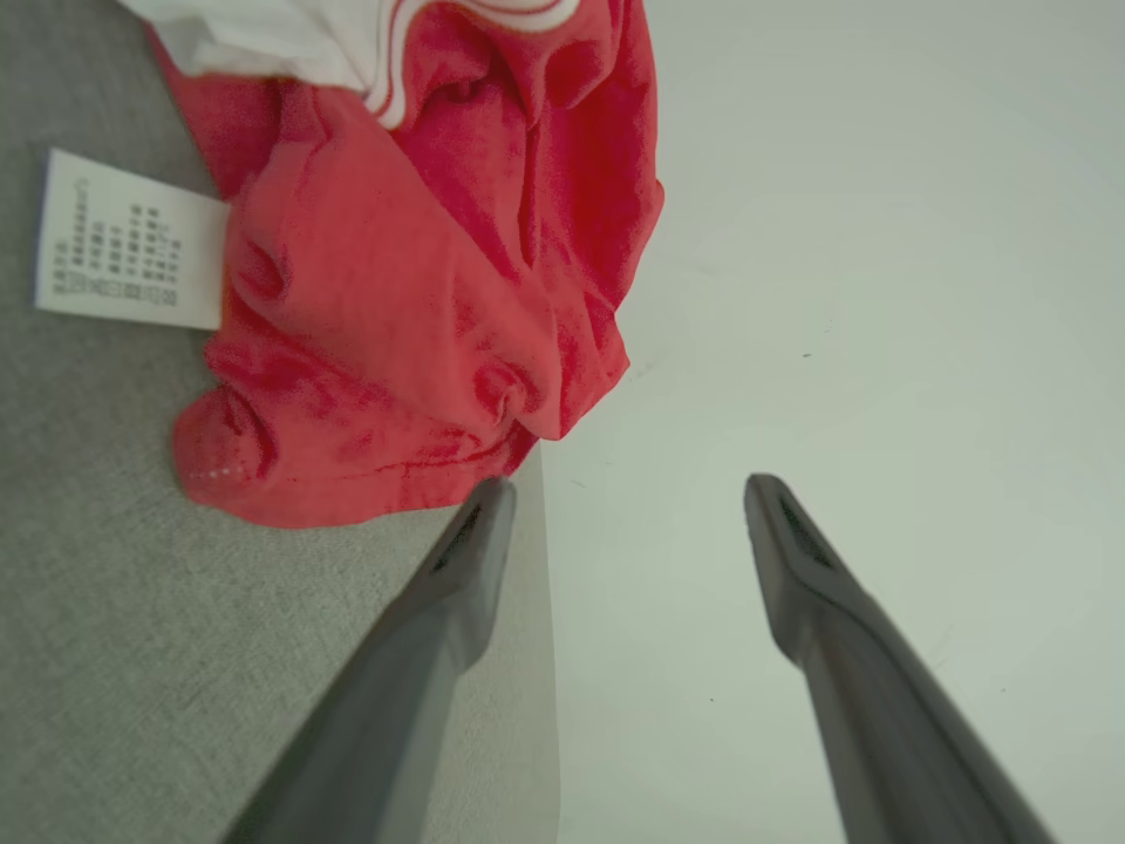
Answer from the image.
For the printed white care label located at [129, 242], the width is 3.2 cm.
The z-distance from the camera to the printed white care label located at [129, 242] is 9.5 cm.
